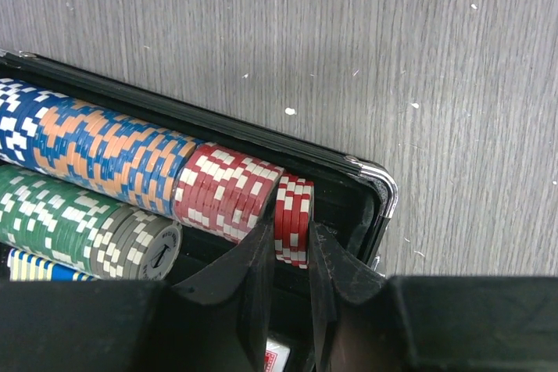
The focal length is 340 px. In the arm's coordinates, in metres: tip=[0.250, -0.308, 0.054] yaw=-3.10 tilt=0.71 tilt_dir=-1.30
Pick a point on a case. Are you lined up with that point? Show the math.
Case: at (356, 198)
Where the gripper would land if lowered straight down: (288, 226)
Offset right in the picture ≈ 0.030 m
Offset up in the picture ≈ 0.013 m
Picture right, in the arm's axes = (cos(yaw), sin(yaw)) = (cos(-3.10), sin(-3.10)) = (-0.999, -0.042)
Picture up, in the arm's axes = (-sin(yaw), cos(yaw)) = (0.042, -0.999)
Move = offset right × picture right + offset up × picture up = 0.030 × (-0.999, -0.042) + 0.013 × (0.042, -0.999) = (-0.029, -0.014) m
New position = tip + move = (0.250, -0.308) + (-0.029, -0.014) = (0.221, -0.322) m
Length of the move = √((-0.029)² + (-0.014)²) = 0.032 m
Lined up (within 0.02 m)? 0.032 ≥ 0.02, so no
